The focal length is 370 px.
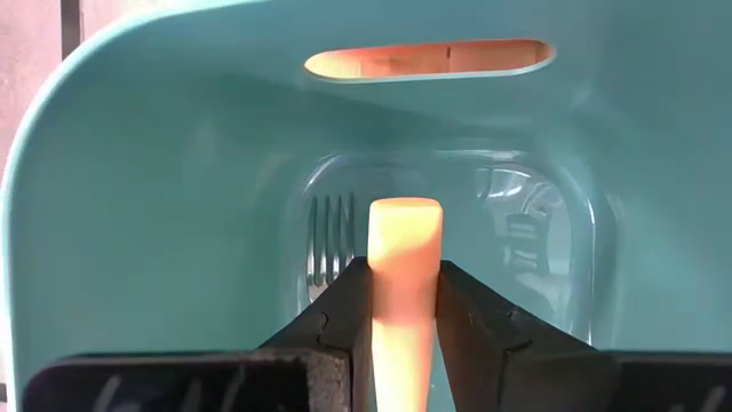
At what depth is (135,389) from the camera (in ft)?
0.116

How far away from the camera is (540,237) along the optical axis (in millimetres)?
171

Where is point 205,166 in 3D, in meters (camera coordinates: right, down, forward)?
(-0.053, -0.014, 0.120)

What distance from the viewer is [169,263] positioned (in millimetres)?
119

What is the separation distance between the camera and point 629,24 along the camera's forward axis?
0.234 ft

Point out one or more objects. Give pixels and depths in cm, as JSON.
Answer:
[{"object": "orange-handled fork", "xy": [405, 247], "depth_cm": 9.4}, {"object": "green bin", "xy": [136, 229], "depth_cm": 10.6}]

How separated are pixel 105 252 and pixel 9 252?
0.020 m

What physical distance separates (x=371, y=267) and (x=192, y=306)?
0.242ft

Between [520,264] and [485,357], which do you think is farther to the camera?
[520,264]

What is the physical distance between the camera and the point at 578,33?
0.076 meters

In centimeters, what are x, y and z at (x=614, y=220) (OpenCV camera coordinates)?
(11.0, 0.5, 16.5)

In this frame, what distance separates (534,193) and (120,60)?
0.524 feet

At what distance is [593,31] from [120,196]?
0.120m

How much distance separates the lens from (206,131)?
0.110 meters

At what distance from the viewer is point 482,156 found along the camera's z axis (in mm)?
171

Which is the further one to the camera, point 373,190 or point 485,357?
point 373,190

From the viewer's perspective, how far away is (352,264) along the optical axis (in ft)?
0.329

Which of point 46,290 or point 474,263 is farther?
point 474,263
